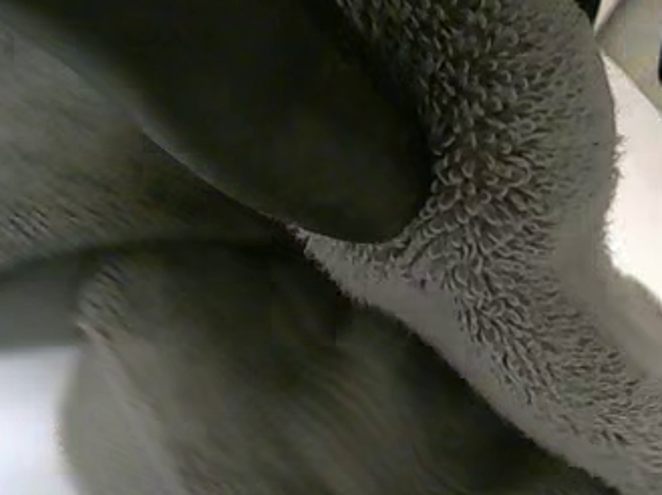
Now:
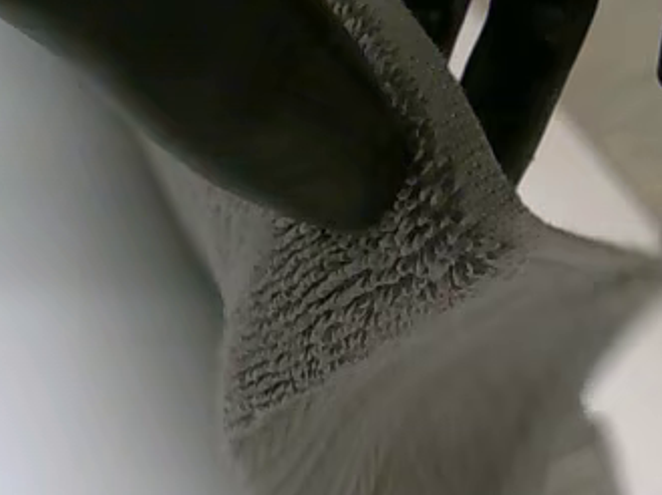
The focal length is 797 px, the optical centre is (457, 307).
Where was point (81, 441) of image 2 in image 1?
out of view
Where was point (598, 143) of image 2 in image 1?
out of view
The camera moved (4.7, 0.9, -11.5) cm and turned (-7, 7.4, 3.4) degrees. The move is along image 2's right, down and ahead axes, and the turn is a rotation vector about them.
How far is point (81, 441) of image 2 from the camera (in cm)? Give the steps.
In image 1: out of view, so can't triangulate
Depth by eye: about 27.5 cm
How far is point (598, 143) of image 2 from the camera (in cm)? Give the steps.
In image 1: out of view, so can't triangulate
Depth by eye: about 83.8 cm
